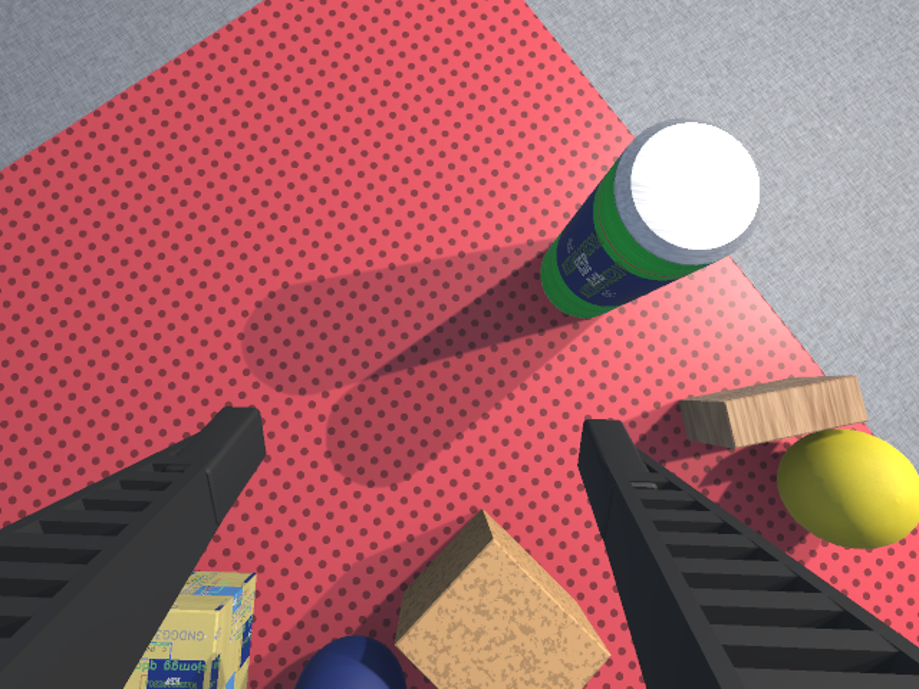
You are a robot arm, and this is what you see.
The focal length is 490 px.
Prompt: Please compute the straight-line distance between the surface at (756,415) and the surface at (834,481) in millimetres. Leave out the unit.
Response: 49

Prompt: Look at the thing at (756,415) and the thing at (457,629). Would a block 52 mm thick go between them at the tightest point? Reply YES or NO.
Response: YES

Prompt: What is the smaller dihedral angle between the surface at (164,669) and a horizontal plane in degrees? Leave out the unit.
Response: 0

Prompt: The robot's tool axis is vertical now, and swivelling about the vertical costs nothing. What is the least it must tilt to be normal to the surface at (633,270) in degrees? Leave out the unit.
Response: 90

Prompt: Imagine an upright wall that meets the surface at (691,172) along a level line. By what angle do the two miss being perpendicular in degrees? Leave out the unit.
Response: 0

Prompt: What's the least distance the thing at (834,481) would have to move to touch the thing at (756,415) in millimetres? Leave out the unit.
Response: 4

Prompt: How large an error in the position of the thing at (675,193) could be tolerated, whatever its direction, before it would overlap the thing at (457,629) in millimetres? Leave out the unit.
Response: 124

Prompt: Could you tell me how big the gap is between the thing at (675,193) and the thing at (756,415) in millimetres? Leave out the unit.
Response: 68

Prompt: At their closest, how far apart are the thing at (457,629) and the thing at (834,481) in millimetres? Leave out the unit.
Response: 125

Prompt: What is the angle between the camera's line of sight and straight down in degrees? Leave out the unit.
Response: 6

